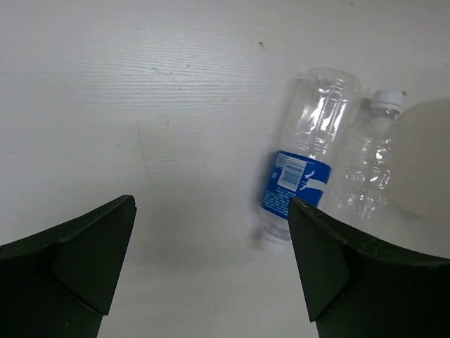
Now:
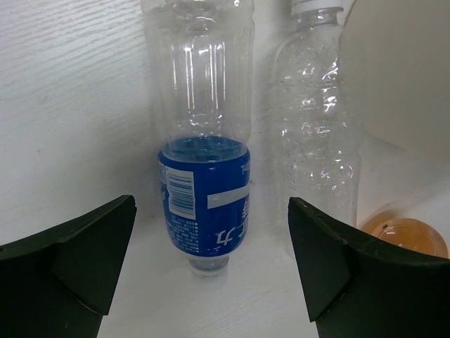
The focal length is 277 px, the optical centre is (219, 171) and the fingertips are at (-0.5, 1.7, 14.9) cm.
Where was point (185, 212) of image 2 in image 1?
[290, 185]
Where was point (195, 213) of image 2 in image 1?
[297, 187]
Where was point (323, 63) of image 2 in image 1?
[376, 139]
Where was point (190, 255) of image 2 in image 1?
[277, 219]
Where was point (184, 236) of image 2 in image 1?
[281, 202]
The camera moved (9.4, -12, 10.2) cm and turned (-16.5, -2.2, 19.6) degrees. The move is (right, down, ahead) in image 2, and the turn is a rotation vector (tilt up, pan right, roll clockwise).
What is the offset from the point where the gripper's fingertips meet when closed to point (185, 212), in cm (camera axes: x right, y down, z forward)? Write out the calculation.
Same point in image 1: (290, 185)
Lens distortion: small
Corrected for the turn = (290, 185) rotated by (16.5, 2.2, -19.6) degrees = (291, 77)
Parallax in y = 77 - 212 = -135 px
Pixels from centre = 77 - 171 = -94 px
Depth = (focal length * move down - pixels from centre * move ahead) / parallax = (277 * (-12) - (-94) * 10.2) / (-135) = (-3324 - (-958.8)) / (-135) = -2365.2 / (-135) = 17.5 cm
Right of the camera = (x - centre x) * depth / focal length = (185 - 219) * 17.5 / 277 = -2.1 cm
Down from the camera = (y - centre y) * depth / focal length = (212 - 171) * 17.5 / 277 = 2.6 cm
Offset = (right, down, depth) - fingertips = (-2.1, 2.6, 17.5) - (-0.5, 1.7, 14.9) = (-1.6, 0.9, 2.6) cm
If I closed now, would that point be between the fingertips? no
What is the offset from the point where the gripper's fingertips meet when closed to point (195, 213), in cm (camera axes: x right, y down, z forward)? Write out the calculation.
Same point in image 1: (297, 187)
Lens distortion: small
Corrected for the turn = (297, 187) rotated by (16.5, 2.2, -19.6) degrees = (299, 76)
Parallax in y = 76 - 213 = -137 px
Pixels from centre = 76 - 171 = -95 px
Depth = (focal length * move down - pixels from centre * move ahead) / parallax = (277 * (-12) - (-95) * 10.2) / (-137) = (-3324 - (-969)) / (-137) = -2355 / (-137) = 17.2 cm
Right of the camera = (x - centre x) * depth / focal length = (195 - 219) * 17.2 / 277 = -1.5 cm
Down from the camera = (y - centre y) * depth / focal length = (213 - 171) * 17.2 / 277 = 2.6 cm
Offset = (right, down, depth) - fingertips = (-1.5, 2.6, 17.2) - (-0.5, 1.7, 14.9) = (-1.0, 0.9, 2.3) cm
If I closed now, would that point be between the fingertips? no
